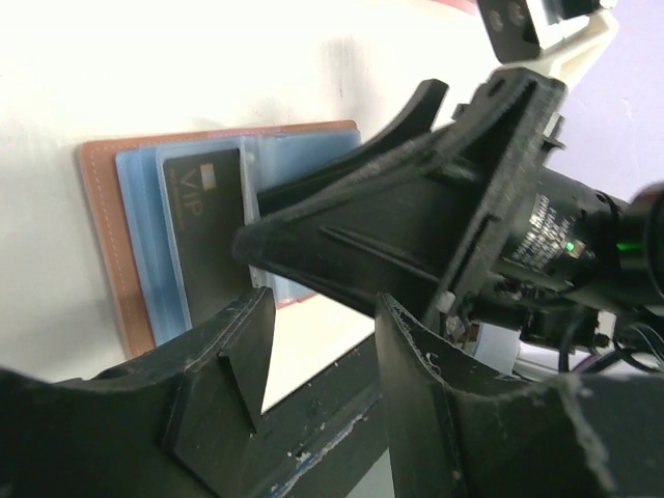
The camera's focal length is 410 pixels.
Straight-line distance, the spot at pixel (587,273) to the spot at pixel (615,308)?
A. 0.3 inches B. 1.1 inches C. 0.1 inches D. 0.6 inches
B.
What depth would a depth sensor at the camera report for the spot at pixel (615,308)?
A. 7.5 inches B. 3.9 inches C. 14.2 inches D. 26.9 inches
A.
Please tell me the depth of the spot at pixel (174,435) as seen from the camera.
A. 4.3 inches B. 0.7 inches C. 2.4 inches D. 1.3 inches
C.
